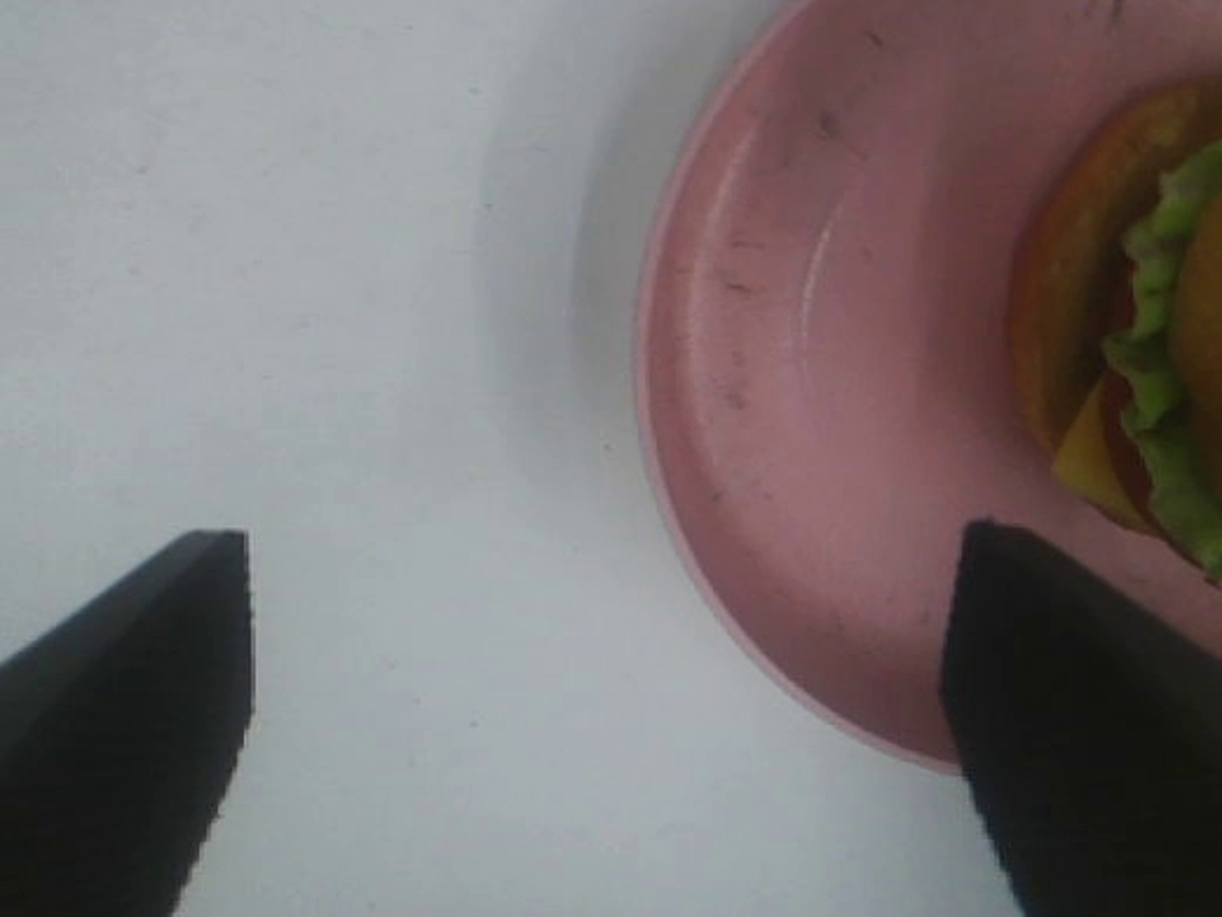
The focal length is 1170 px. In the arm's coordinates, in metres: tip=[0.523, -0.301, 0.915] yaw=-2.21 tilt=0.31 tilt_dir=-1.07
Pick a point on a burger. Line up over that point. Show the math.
Burger: pixel (1180, 270)
Where the gripper would land: (502, 395)
Error right in the picture ≈ 0.131 m
Error up in the picture ≈ 0.030 m
Picture right, in the arm's axes = (cos(yaw), sin(yaw)) = (cos(-2.21), sin(-2.21)) = (-0.597, -0.803)
Picture up, in the arm's axes = (-sin(yaw), cos(yaw)) = (0.803, -0.597)
Move = error right × picture right + error up × picture up = 0.131 × (-0.597, -0.803) + 0.030 × (0.803, -0.597) = (-0.054, -0.123) m
New position = tip + move = (0.523, -0.301) + (-0.054, -0.123) = (0.469, -0.424) m
Length of the move = √((-0.054)² + (-0.123)²) = 0.134 m
Lined up before moving (within 0.02 m)? 0.134 ≥ 0.02, so no
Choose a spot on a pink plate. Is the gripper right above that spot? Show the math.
Pink plate: pixel (831, 425)
Where the gripper would land: (502, 395)
Error right in the picture ≈ 0.076 m
Error up in the picture ≈ -0.008 m
Picture right, in the arm's axes = (cos(yaw), sin(yaw)) = (cos(-2.21), sin(-2.21)) = (-0.597, -0.803)
Picture up, in the arm's axes = (-sin(yaw), cos(yaw)) = (0.803, -0.597)
Move = error right × picture right + error up × picture up = 0.076 × (-0.597, -0.803) + (-0.008) × (0.803, -0.597) = (-0.052, -0.056) m
New position = tip + move = (0.523, -0.301) + (-0.052, -0.056) = (0.471, -0.357) m
Length of the move = √((-0.052)² + (-0.056)²) = 0.076 m
Lined up (within 0.02 m)? 0.076 ≥ 0.02, so no
